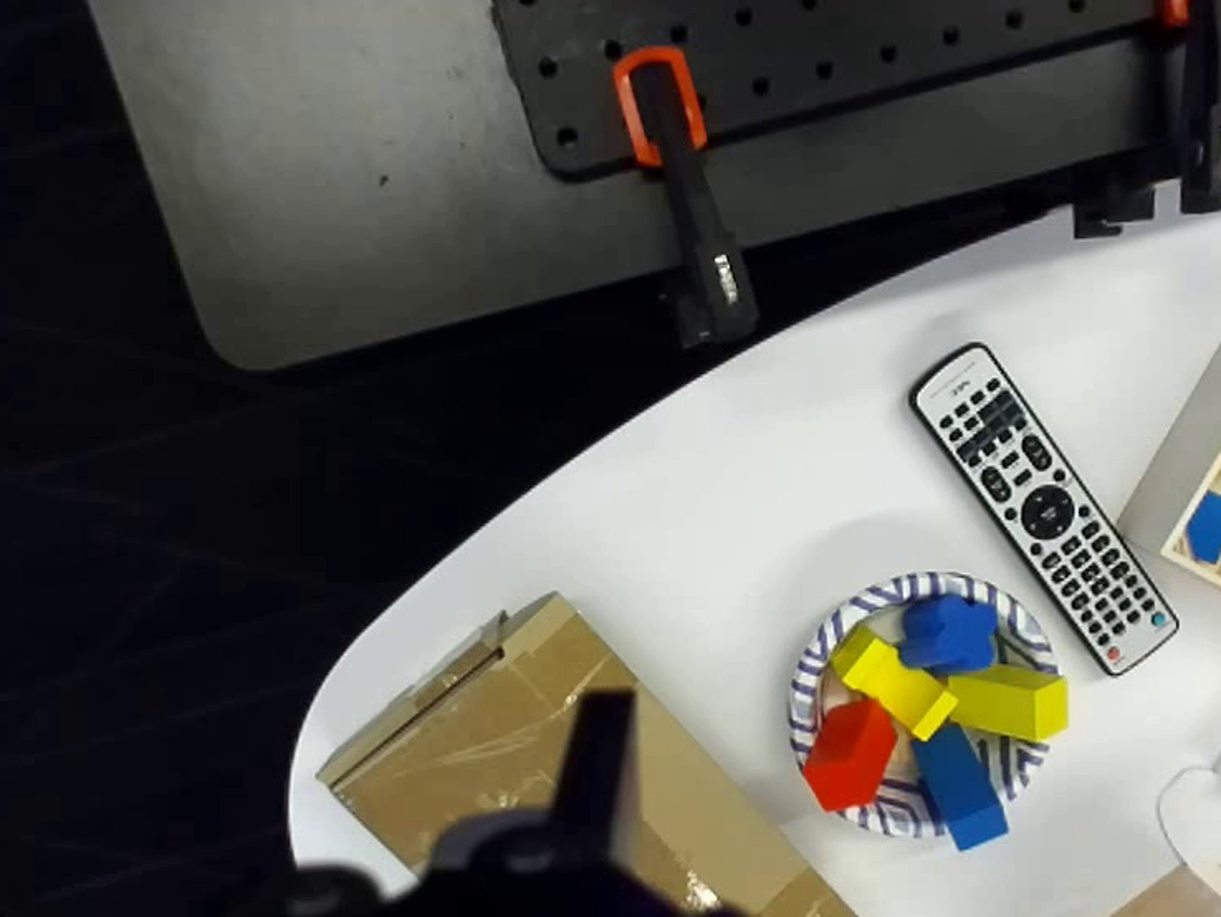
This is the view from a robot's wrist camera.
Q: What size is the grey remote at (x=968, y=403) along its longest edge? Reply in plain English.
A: End to end, the grey remote at (x=968, y=403) spans about 204 mm.
